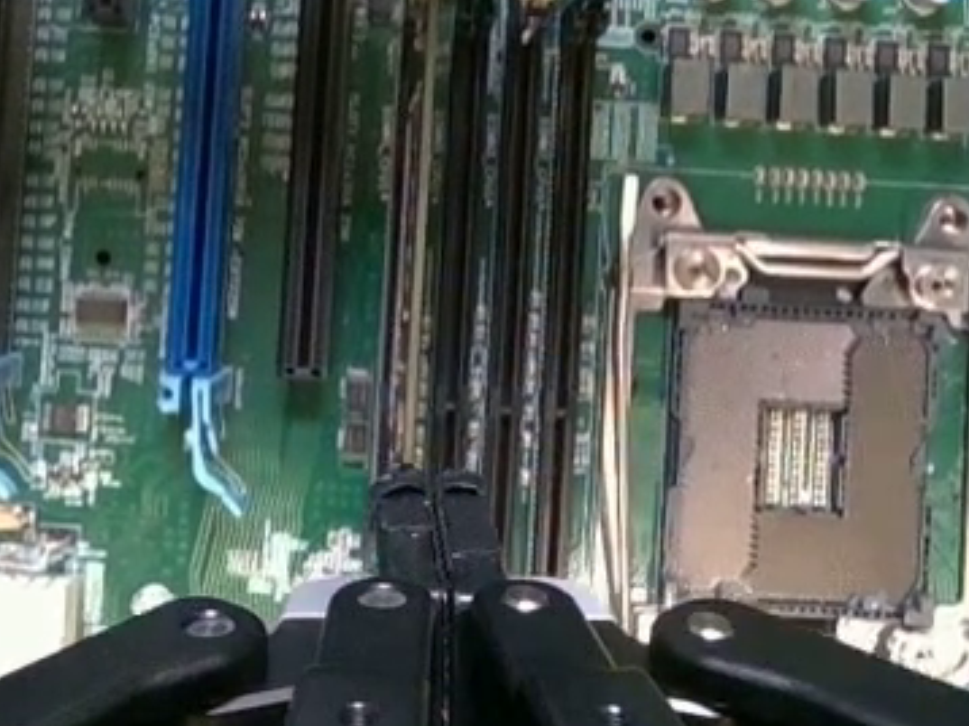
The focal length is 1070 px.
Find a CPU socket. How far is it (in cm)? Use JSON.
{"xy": [807, 448], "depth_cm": 20.2}
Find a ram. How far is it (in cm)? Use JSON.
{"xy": [415, 237], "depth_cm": 20.2}
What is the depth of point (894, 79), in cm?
20.0
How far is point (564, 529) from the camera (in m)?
0.200
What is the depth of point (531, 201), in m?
0.203
